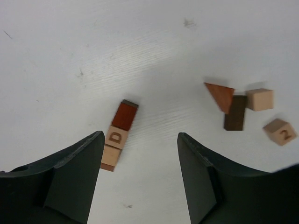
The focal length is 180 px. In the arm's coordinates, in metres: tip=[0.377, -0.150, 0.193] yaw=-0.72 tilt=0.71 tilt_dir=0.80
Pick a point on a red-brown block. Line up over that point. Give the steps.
Red-brown block: pixel (125, 116)
Going straight down, the gripper lands at: (140, 107)
Gap right in the image ≈ -0.023 m
Gap up in the image ≈ -0.008 m
Image right, in the arm's axes = (cos(yaw), sin(yaw)) = (cos(-0.72), sin(-0.72)) = (0.752, -0.659)
Image up, in the arm's axes = (-sin(yaw), cos(yaw)) = (0.659, 0.752)
Move = gap right × image right + gap up × image up = -0.023 × (0.752, -0.659) + (-0.008) × (0.659, 0.752) = (-0.023, 0.009) m
New position = tip + move = (0.377, -0.150) + (-0.023, 0.009) = (0.354, -0.141) m
Distance to move = √((-0.023)² + 0.009²) = 0.025 m
Already lined up (within 0.02 m)? 0.025 ≥ 0.02, so no
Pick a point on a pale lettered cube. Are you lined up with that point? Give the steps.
Pale lettered cube: pixel (117, 136)
Going straight down, the gripper lands at: (140, 107)
Gap right in the image ≈ -0.035 m
Gap up in the image ≈ -0.036 m
Image right, in the arm's axes = (cos(yaw), sin(yaw)) = (cos(-0.72), sin(-0.72)) = (0.752, -0.659)
Image up, in the arm's axes = (-sin(yaw), cos(yaw)) = (0.659, 0.752)
Move = gap right × image right + gap up × image up = -0.035 × (0.752, -0.659) + (-0.036) × (0.659, 0.752) = (-0.050, -0.004) m
New position = tip + move = (0.377, -0.150) + (-0.050, -0.004) = (0.327, -0.154) m
Distance to move = √((-0.050)² + (-0.004)²) = 0.050 m
Lined up (within 0.02 m)? 0.050 ≥ 0.02, so no
